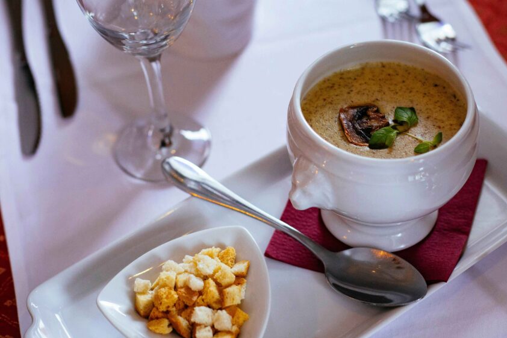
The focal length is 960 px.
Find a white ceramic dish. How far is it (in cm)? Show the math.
Pixel: (379, 177)
Edge pixels: (364, 246), (397, 42)
Span in pixels = sqrt((397 - 364)**2 + (246 - 42)**2) = 207 px
Physical span ~ 11.7 cm
Depth = focal length * physical span / span in pixels = 960 * 11.7 / 207 = 54.3 cm
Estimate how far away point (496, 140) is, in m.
0.64
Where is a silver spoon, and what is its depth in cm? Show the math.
Pixel: (339, 266)
Edge pixels: (162, 164), (421, 297)
Span in pixels = sqrt((421 - 162)**2 + (297 - 164)**2) = 291 px
Physical span ~ 17.5 cm
Depth = focal length * physical span / span in pixels = 960 * 17.5 / 291 = 57.7 cm
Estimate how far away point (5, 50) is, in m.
0.75
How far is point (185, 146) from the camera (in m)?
0.69
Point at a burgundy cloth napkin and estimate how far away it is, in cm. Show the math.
Pixel: (418, 255)
Edge pixels: (267, 248), (470, 226)
Span in pixels = sqrt((470 - 267)**2 + (248 - 226)**2) = 204 px
Physical span ~ 12.8 cm
Depth = focal length * physical span / span in pixels = 960 * 12.8 / 204 = 60.2 cm
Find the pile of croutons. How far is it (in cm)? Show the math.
Pixel: (197, 299)
Edge pixels: (135, 305), (244, 293)
Span in pixels = sqrt((244 - 135)**2 + (305 - 293)**2) = 110 px
Physical span ~ 6.2 cm
Depth = focal length * physical span / span in pixels = 960 * 6.2 / 110 = 54.1 cm
